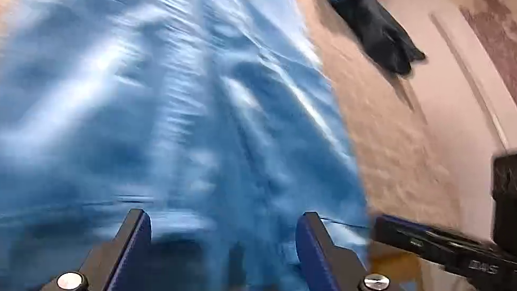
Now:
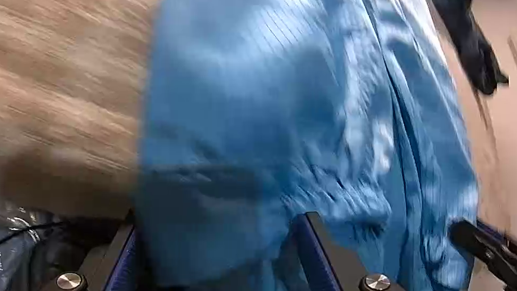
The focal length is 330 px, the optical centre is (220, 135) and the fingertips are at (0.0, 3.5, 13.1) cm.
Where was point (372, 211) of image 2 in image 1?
[183, 230]
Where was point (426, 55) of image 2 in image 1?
[283, 67]
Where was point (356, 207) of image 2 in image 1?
[168, 229]
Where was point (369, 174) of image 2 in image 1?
[179, 199]
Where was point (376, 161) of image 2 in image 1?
[187, 187]
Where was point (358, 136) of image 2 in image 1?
[167, 168]
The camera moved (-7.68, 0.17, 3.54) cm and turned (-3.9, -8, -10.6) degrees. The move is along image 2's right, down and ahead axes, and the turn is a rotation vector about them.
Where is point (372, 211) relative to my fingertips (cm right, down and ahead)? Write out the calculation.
In image 1: (183, 230)
Lens distortion: too large to triangulate
Depth ≈ 14.5 cm
Right of the camera ≈ 7.4 cm
Down from the camera ≈ 3.7 cm
Offset = (right, down, depth) - fingertips = (7.4, 3.7, 14.5) - (0.0, 3.5, 13.1) = (7.4, 0.2, 1.4) cm
Between the fingers? no
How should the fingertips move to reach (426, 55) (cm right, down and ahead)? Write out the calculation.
In image 1: (283, 67)
Lens distortion: too large to triangulate
Depth ≈ 25.2 cm
Right of the camera ≈ 18.8 cm
Down from the camera ≈ -7.3 cm
Offset = (right, down, depth) - fingertips = (18.8, -7.3, 25.2) - (0.0, 3.5, 13.1) = (18.8, -10.8, 12.1) cm
Between the fingers? no
